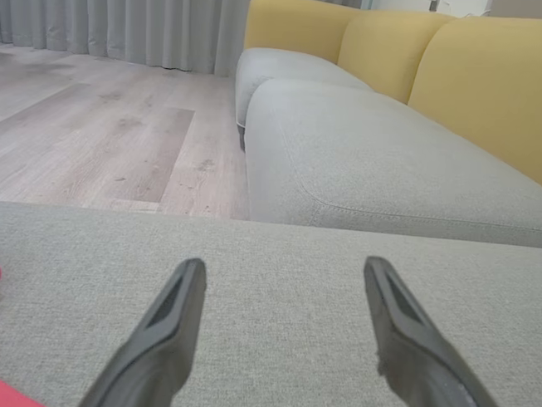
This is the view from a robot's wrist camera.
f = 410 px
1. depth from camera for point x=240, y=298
28.2 cm
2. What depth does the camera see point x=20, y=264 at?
29.3 cm
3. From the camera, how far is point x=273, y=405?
20.4 cm
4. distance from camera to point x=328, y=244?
38.9 cm
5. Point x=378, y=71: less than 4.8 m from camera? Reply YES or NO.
YES
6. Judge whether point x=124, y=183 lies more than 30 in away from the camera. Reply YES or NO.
YES
